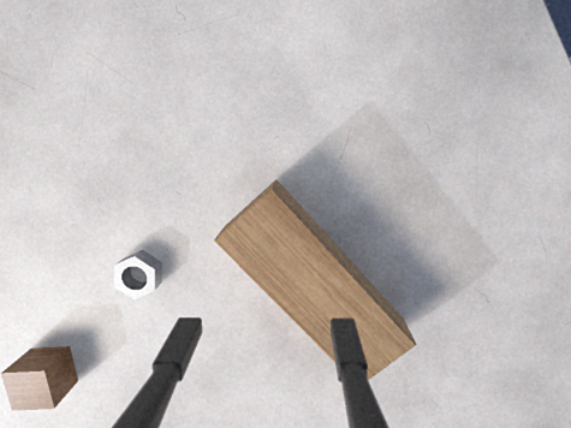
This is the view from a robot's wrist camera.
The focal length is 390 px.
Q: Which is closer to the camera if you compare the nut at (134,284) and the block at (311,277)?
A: When the nut at (134,284) and the block at (311,277) are compared by distance to the camera, the closer is the block.
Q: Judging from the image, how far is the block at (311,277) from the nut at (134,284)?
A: The segment joining the block at (311,277) and the nut at (134,284) has a length of 6.0 inches.
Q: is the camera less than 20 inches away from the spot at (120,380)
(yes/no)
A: yes
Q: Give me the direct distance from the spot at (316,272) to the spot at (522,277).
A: The distance of the spot at (316,272) from the spot at (522,277) is about 7.1 inches.
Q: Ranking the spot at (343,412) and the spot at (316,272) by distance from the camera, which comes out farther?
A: Between the spot at (343,412) and the spot at (316,272), the one lying at greater depth is the spot at (343,412).
